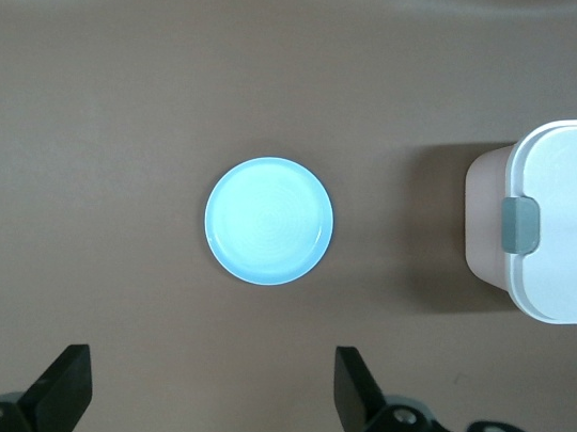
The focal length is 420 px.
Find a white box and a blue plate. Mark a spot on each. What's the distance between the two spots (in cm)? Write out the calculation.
White box: at (546, 273), depth ≈ 47.5 cm
Blue plate: at (268, 220), depth ≈ 61.3 cm
Gap in the image plane ≈ 31.7 cm
Depth gap = 61.3 - 47.5 = 13.8 cm
Total distance = sqrt(gap in the image plane^2 + depth gap^2) = sqrt(31.7^2 + 13.8^2) = 34.6 cm
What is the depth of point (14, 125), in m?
0.601
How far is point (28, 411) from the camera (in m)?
0.114
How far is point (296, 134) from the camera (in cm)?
61.4
